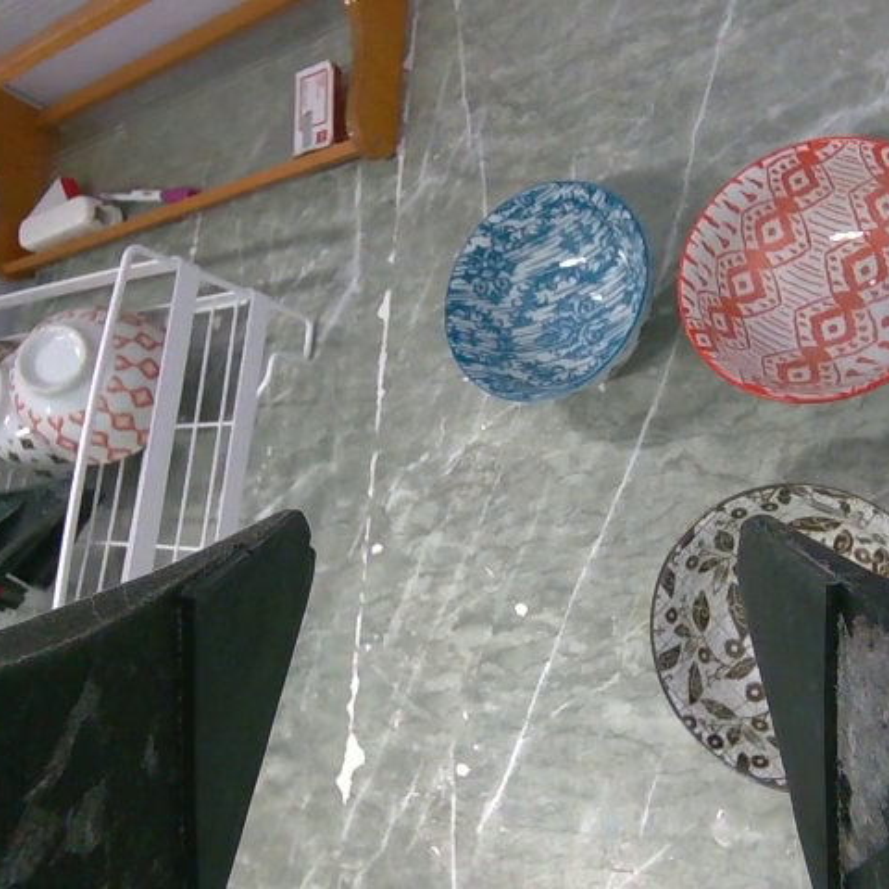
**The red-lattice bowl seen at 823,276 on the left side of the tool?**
no

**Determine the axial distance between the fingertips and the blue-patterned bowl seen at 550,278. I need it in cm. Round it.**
about 26 centimeters

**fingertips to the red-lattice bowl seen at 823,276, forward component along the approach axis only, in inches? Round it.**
about 8 inches

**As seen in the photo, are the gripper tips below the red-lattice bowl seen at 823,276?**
yes

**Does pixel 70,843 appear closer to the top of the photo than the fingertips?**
no

